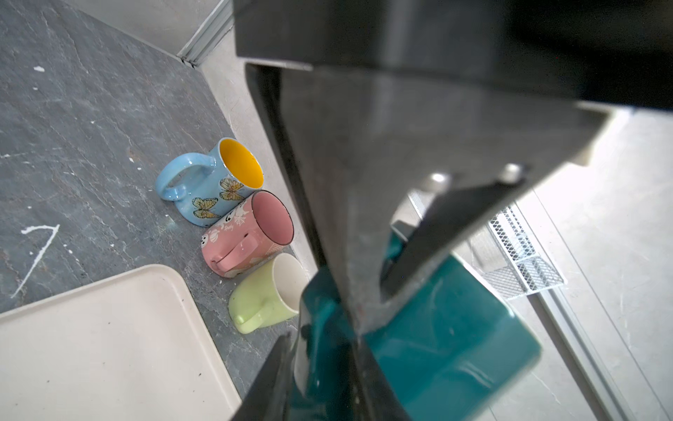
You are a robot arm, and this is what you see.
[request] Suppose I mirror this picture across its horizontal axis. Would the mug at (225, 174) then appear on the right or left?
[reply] left
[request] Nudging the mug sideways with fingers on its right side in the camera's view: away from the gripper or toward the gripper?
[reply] away from the gripper
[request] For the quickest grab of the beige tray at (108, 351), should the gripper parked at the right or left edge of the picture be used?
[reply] left
